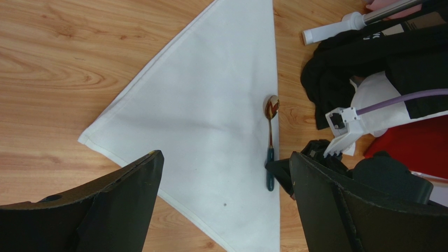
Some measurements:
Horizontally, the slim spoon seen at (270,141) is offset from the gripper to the right.
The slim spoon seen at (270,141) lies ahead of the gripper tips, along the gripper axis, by 19cm.
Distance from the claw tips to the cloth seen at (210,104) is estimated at 25cm.
